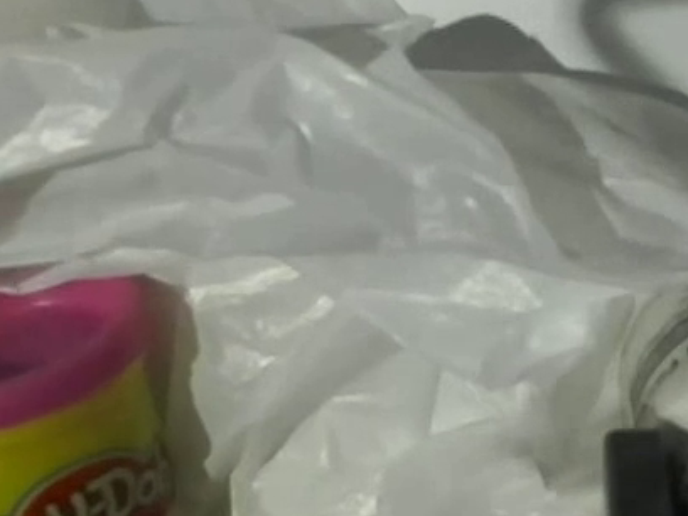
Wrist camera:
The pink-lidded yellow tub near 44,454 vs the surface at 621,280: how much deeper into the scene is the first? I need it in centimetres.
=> roughly 3.8 cm
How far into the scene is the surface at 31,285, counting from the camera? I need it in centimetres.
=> roughly 25.1 cm
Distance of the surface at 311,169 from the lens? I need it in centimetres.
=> roughly 19.7 cm
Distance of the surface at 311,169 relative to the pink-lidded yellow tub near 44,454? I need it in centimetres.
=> roughly 7.3 cm
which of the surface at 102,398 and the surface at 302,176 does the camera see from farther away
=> the surface at 102,398
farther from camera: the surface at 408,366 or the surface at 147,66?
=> the surface at 408,366
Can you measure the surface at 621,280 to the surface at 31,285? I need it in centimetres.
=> roughly 11.8 cm
